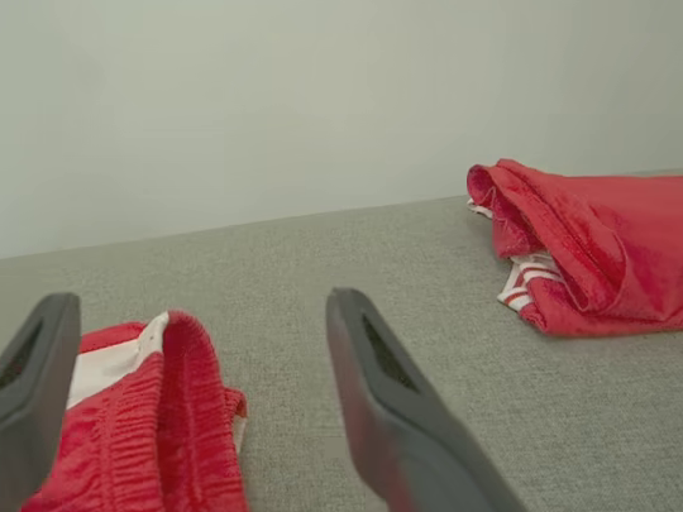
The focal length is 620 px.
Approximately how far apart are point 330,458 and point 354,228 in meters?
0.231

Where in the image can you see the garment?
(161, 474)

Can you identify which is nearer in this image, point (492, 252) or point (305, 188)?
point (492, 252)

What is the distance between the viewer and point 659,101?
678 millimetres

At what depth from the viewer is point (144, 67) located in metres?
0.602

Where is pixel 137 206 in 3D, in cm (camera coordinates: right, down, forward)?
(-22.3, -5.6, 65.6)

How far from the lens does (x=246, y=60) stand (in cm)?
61.2

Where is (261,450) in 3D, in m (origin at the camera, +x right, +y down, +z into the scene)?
(-0.033, 0.081, 0.253)

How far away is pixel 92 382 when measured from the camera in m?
0.231

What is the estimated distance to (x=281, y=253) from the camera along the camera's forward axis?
421mm

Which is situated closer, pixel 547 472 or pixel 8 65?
pixel 547 472

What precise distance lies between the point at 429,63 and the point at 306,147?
0.461 ft

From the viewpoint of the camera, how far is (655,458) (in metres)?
0.249

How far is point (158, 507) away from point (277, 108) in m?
0.513

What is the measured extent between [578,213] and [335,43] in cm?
34.6

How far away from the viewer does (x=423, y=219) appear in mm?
459

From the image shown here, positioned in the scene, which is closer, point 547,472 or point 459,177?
point 547,472

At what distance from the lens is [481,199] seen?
41.6 centimetres
